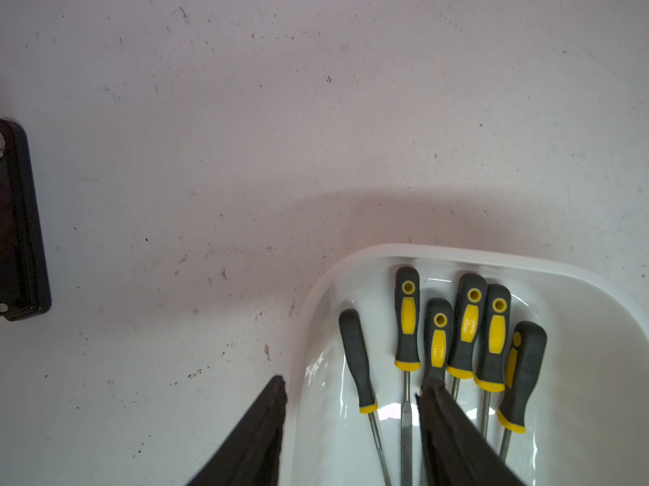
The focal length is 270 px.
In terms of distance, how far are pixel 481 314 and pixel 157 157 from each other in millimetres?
265

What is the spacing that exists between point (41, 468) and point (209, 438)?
0.151 meters

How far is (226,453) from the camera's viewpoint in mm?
65

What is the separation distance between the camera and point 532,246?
0.168 m

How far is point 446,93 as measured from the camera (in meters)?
0.184

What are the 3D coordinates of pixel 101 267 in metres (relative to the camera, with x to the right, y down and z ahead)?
(-0.180, 0.018, 0.242)

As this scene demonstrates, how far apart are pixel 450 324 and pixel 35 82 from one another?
1.280 ft

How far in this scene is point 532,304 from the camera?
0.165 meters

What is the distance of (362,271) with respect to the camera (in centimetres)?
19.1

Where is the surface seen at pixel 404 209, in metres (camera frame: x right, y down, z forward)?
(0.057, -0.022, 0.187)

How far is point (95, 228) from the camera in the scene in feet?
0.801

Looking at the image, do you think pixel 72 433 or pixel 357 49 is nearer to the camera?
pixel 357 49

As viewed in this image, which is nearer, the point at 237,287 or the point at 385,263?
the point at 385,263

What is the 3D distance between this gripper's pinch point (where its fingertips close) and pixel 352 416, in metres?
0.115

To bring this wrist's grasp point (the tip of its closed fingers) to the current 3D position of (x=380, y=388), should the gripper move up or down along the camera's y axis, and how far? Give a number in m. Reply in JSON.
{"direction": "down", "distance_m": 0.046}

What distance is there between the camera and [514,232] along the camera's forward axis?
0.560ft

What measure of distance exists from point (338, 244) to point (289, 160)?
70 millimetres

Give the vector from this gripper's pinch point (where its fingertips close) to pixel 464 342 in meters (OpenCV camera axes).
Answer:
(0.078, 0.009, 0.067)

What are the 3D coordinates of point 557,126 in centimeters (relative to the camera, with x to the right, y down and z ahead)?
(15.7, -7.4, 16.6)

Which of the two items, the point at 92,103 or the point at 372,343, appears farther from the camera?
the point at 92,103

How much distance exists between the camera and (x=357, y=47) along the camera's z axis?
0.200m

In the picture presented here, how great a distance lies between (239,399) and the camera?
210mm

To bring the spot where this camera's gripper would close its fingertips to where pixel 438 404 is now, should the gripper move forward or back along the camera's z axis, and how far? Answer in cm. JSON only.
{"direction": "back", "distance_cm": 2.0}

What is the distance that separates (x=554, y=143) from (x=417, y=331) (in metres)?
0.150

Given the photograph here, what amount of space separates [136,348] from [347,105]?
0.790 feet
